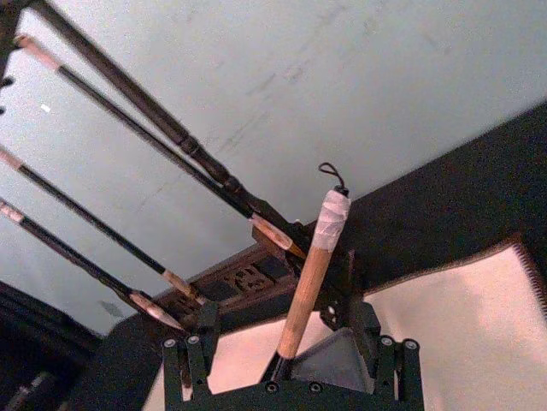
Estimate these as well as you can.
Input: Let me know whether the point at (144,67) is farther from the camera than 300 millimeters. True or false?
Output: True
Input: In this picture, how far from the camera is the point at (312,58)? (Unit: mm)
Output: The point at (312,58) sits about 328 millimeters away.
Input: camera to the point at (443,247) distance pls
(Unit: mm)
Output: 277 millimeters or so.
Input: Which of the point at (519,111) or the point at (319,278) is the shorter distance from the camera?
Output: I'd say the point at (319,278).
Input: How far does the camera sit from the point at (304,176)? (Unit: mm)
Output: Close to 426 millimeters.
